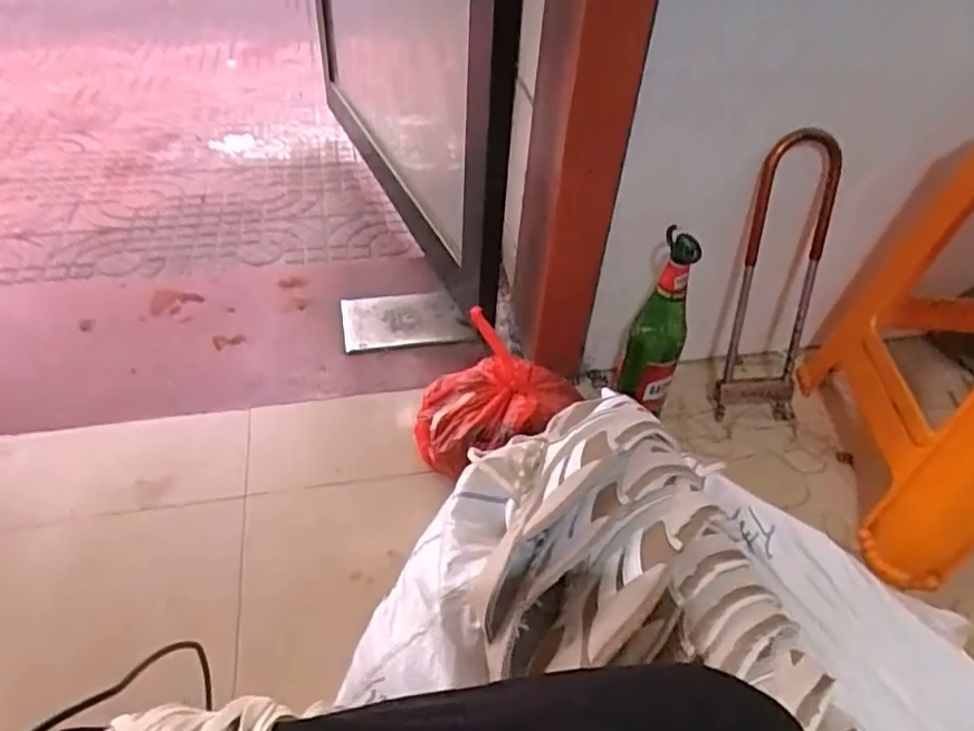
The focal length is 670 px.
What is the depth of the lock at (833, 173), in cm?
87.5
